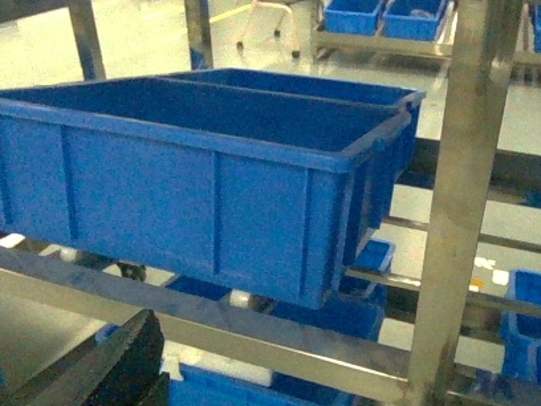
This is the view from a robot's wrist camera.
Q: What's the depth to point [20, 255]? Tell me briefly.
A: The image puts point [20, 255] at a depth of 682mm.
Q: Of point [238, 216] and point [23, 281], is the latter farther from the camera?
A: yes
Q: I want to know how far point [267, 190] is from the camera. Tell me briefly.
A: The distance between the lens and point [267, 190] is 536mm.
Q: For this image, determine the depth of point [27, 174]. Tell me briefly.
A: The range from the camera to point [27, 174] is 673mm.
